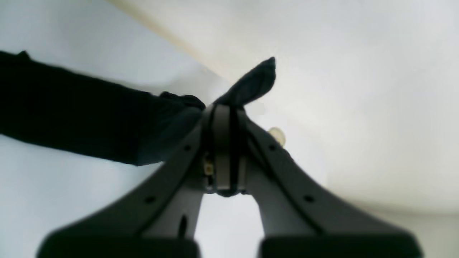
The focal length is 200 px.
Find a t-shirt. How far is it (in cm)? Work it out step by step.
Position in the image: (89, 111)
Edges: (82, 154), (102, 79)
Apparent span = sqrt((102 - 82)^2 + (154 - 79)^2) = 78 px
Physical span: about 16.1 cm
Depth = focal length * physical span / apparent span = 200 * 16.1 / 78 = 41.3 cm
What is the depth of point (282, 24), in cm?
45.6
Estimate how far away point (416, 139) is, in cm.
61.3
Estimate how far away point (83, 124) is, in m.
0.389
